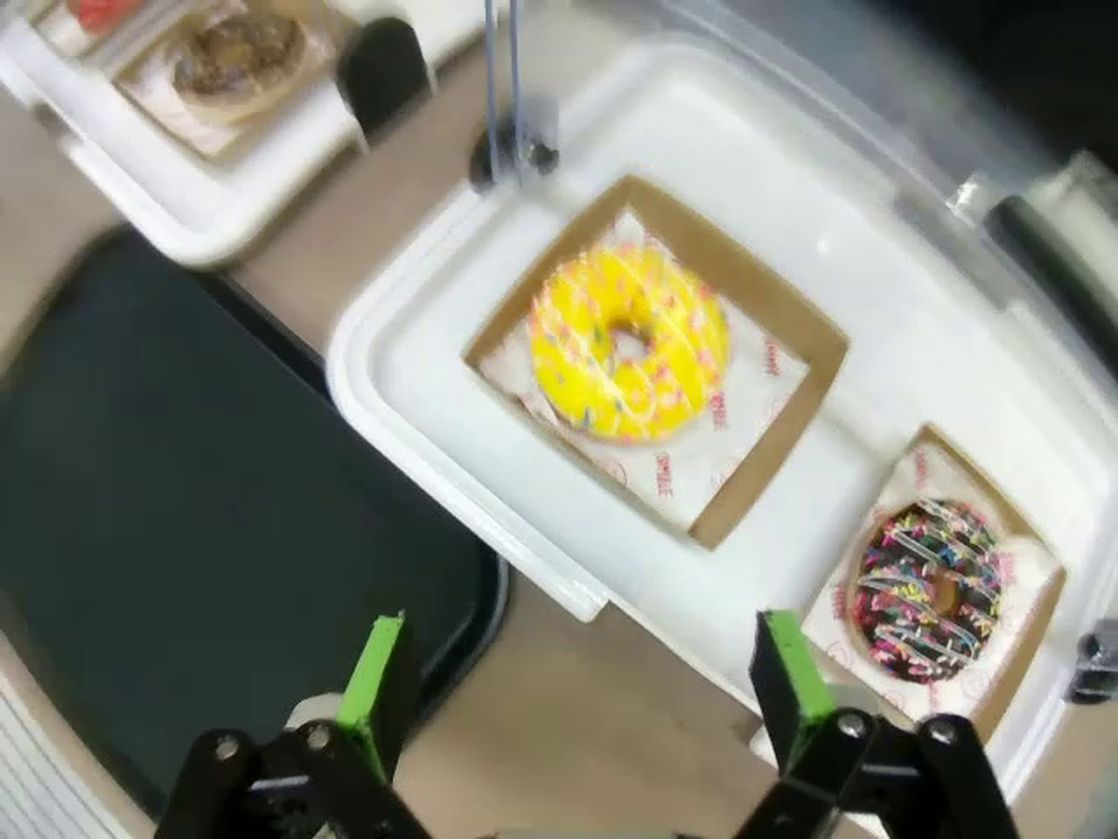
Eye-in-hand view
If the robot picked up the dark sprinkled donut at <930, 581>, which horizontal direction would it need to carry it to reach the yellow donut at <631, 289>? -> left
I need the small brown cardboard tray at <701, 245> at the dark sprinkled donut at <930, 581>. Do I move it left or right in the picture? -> right
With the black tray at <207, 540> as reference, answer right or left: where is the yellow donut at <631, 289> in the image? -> right
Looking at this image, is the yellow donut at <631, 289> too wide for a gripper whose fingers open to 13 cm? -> no
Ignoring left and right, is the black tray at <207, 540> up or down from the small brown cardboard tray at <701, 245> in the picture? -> down
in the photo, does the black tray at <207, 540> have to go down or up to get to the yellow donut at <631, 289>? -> up
